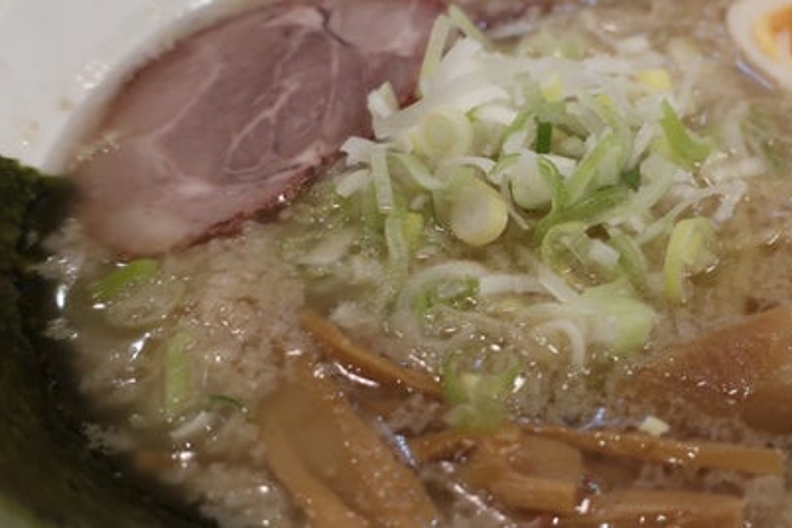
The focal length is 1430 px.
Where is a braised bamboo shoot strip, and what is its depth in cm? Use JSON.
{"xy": [670, 450], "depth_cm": 24.9}
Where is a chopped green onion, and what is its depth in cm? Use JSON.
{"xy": [584, 209], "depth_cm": 27.9}
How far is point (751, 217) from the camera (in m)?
0.294
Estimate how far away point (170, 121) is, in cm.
30.8
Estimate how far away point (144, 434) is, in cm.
25.7
